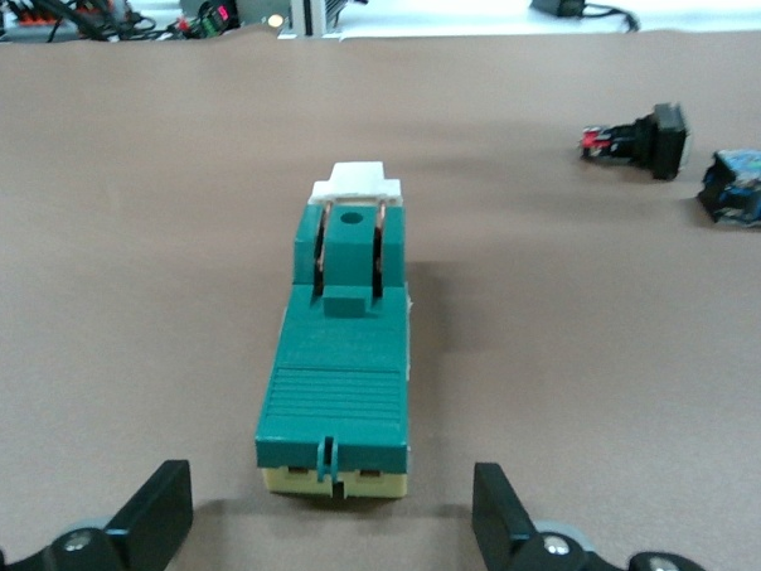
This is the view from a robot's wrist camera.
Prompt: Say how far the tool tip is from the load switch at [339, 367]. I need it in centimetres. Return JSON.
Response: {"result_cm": 4.5}

